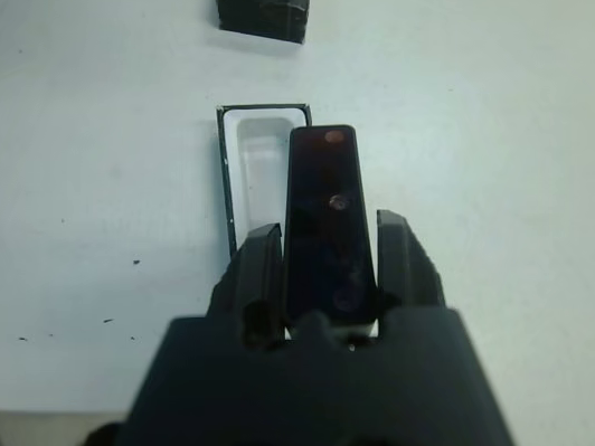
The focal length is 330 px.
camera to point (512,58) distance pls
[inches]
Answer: 9.6 inches
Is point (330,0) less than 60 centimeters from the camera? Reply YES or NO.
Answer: YES
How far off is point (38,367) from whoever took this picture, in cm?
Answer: 15.4 centimeters
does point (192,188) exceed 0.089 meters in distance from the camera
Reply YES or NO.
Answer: YES
